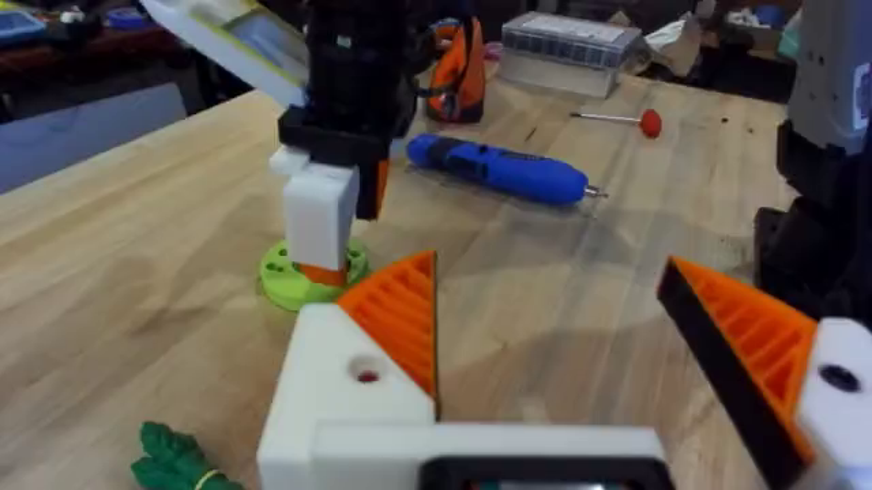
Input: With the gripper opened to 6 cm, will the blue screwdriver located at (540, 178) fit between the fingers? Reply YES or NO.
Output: YES
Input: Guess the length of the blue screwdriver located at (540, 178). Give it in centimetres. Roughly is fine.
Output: 23
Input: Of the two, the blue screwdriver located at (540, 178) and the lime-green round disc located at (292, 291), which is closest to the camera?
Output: lime-green round disc
